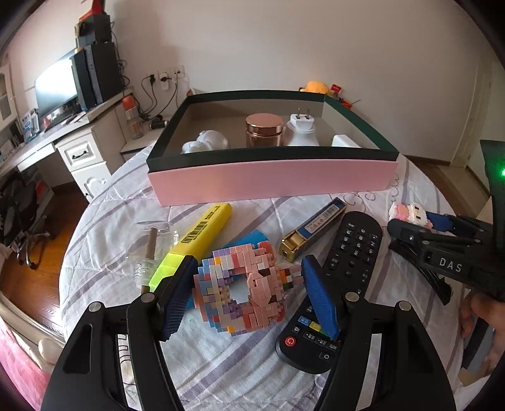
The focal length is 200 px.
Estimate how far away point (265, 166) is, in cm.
17.3
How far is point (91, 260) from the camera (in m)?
0.141
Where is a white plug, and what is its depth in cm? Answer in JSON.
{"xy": [301, 128], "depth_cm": 21.1}
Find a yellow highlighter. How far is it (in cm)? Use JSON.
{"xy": [196, 243], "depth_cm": 13.6}
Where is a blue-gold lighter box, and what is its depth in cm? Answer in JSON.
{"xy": [312, 234], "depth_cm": 14.9}
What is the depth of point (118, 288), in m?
0.127
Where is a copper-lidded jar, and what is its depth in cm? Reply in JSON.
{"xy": [264, 130], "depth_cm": 20.4}
